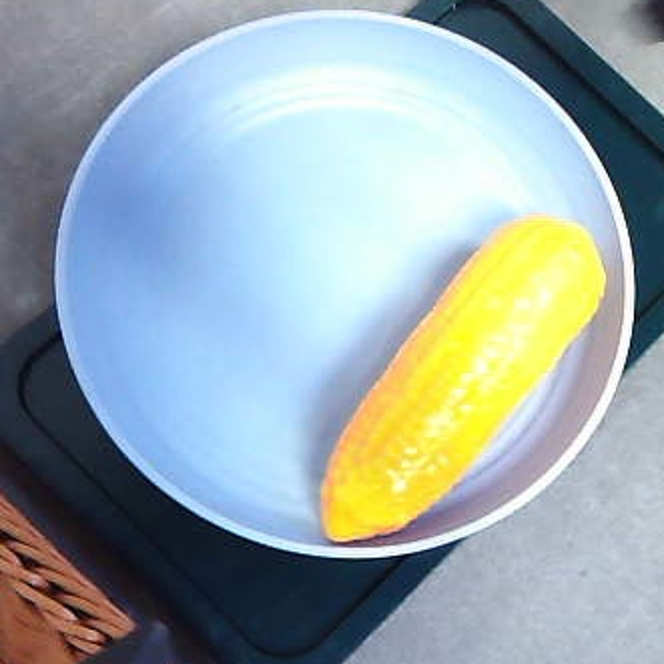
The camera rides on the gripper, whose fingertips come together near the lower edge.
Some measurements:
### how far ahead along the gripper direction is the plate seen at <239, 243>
24.2 centimeters

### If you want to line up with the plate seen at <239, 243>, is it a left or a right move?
left

